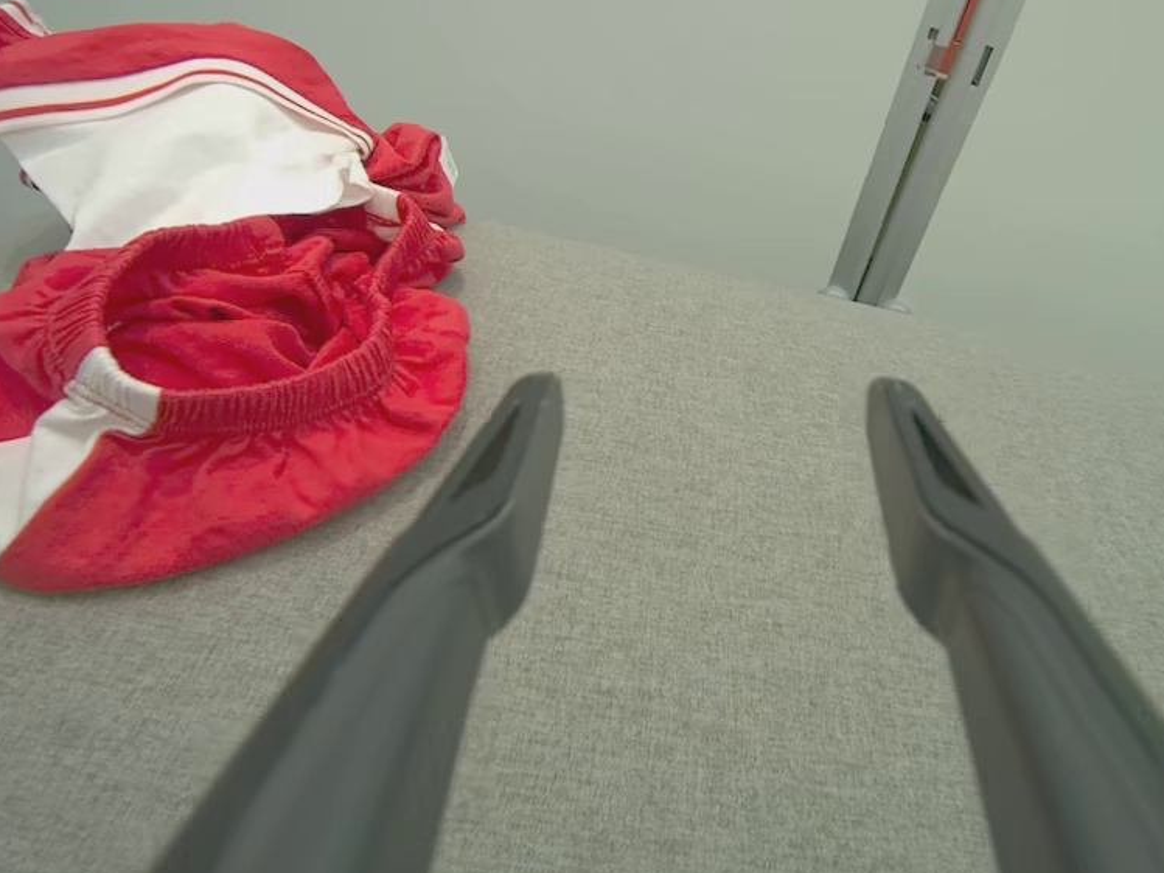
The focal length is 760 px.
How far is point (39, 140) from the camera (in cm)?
29.2
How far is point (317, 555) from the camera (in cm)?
23.3
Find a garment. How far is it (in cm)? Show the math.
Position in the image: (195, 337)
Edges: (147, 233), (224, 558)
Apparent span = √((224 - 147)² + (558 - 233)²) = 334 px
True span ≈ 10.5 cm
Distance = focal length × true span / apparent span = 760 × 10.5 / 334 = 23.9 cm
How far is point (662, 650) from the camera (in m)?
0.232
